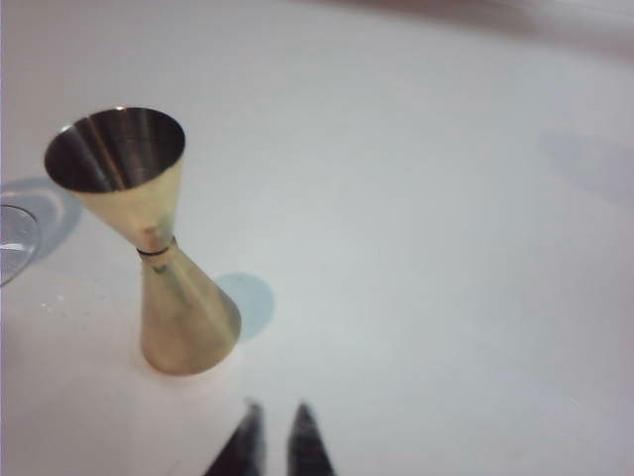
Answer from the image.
> Find the real distance, not the image one, between the jigger at (149, 249) and the surface at (404, 328). (in centimetres)
Around 13.8 centimetres
> Distance from the surface at (609, 371) to the surface at (104, 176)? (in centimetres)
Around 24.9 centimetres
> Which is at less depth: the surface at (404, 328) or the jigger at (149, 249)?
The jigger at (149, 249)
> What's the length of the vector from the surface at (542, 136) to the surface at (297, 180)? (in centimetres)
Around 19.6 centimetres
> What's the depth to the surface at (539, 276)? (in centimetres)
Around 26.7 centimetres
> I'd like to know how much farther the surface at (297, 180) is than the surface at (104, 176) from where the camera is. (in centimetres)
Around 15.9 centimetres
> Is the camera closer to the surface at (103, 233) than to the surface at (542, 136)?
Yes
> distance from camera to the surface at (609, 371)? (in centimetres)
Around 22.9 centimetres
